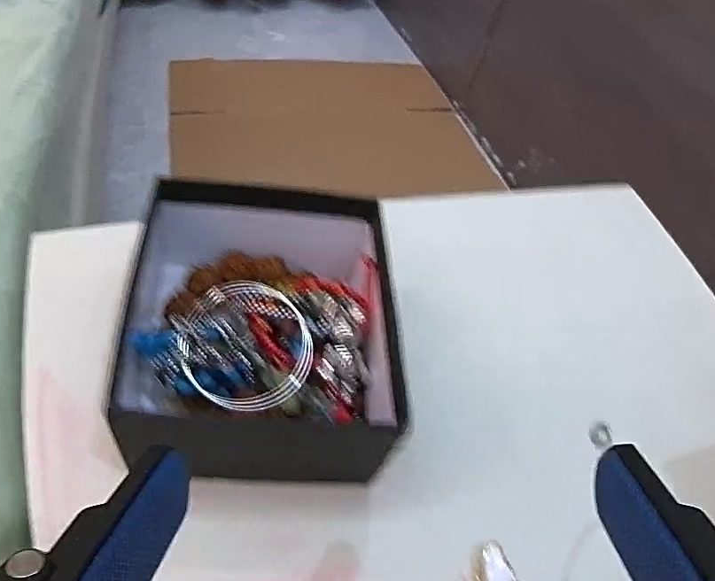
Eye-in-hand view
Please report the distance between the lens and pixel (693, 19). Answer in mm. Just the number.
625
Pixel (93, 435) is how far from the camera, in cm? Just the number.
20.6
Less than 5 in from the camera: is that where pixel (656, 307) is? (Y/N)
N
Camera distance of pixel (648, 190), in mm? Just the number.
777
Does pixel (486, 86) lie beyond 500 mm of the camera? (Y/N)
Y
